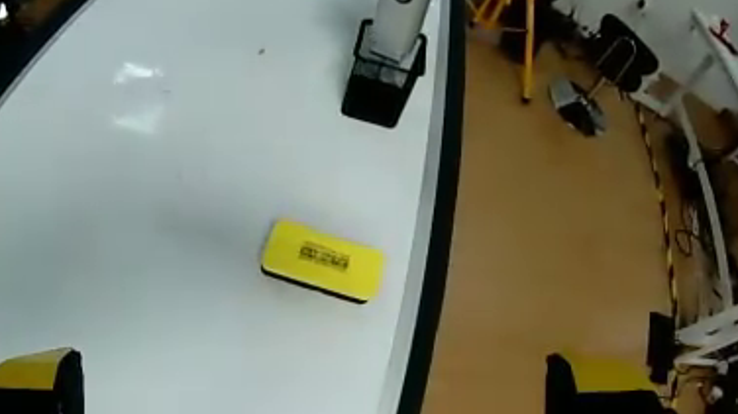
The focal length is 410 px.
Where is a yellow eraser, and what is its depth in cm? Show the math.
Position in the image: (307, 258)
Edge pixels: (266, 243), (380, 279)
Size in pixels = √((380 - 266)² + (279 - 243)²) = 120 px
True size ≈ 11.1 cm
Distance = focal length · true size / size in pixels = 410 · 11.1 / 120 = 37.9 cm
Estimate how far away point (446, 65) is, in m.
0.58
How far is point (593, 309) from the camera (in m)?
1.24
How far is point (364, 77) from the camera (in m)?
0.45
